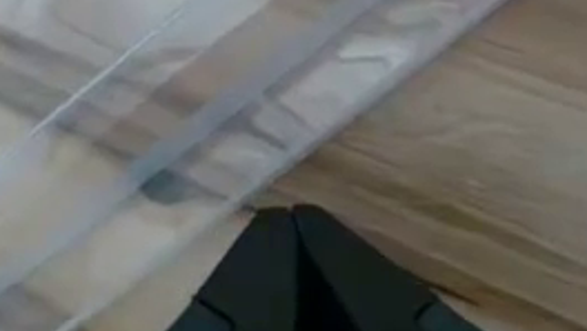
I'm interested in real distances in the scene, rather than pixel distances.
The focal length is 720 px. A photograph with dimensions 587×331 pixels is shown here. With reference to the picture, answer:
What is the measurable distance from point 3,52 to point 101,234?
0.125 ft

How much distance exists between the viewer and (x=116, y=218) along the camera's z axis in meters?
0.12

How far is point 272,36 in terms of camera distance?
0.382ft

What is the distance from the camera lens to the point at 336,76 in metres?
0.11

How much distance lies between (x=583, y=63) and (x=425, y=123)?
24 mm

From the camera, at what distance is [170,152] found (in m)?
0.12

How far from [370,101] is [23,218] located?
6.2 cm

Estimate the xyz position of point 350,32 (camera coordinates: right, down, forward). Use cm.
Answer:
(0.9, -2.1, 11.4)

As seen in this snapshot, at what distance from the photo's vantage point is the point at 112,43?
12.1 centimetres

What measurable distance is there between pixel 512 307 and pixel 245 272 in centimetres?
4.8

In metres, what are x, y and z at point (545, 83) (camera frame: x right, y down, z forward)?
(0.037, -0.012, 0.109)

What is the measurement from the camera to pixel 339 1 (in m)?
0.12

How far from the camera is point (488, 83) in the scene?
11.0 centimetres

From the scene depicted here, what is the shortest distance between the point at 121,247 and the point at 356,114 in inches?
1.74

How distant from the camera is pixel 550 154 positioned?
0.11m

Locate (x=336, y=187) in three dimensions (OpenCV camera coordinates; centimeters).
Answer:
(0.6, 0.3, 11.3)

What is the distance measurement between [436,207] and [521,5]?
0.03m

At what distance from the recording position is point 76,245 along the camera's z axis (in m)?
0.12
